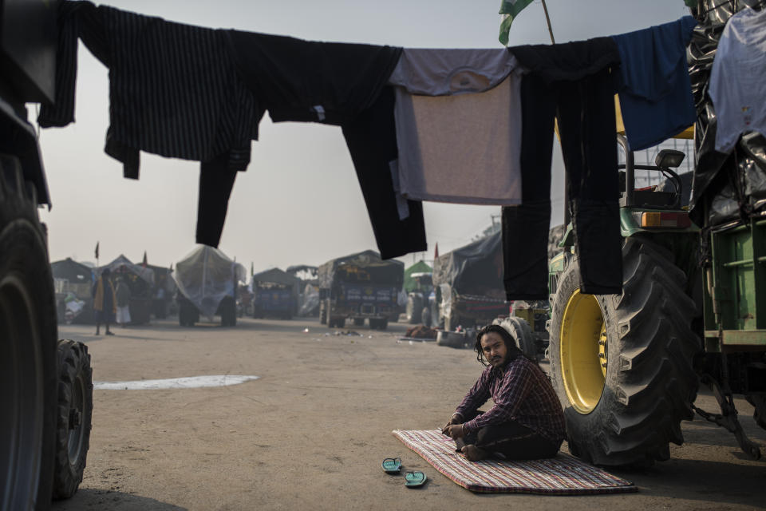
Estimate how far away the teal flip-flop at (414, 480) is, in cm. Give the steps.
Opposite edges: (404, 479), (427, 479)
Physical span ≈ 16.1 cm
Span in pixels = 427 - 404 = 23 px
Focal length ≈ 600 px
Depth = focal length × physical span / span in pixels = 600 × 16.1 / 23 = 420.0 cm
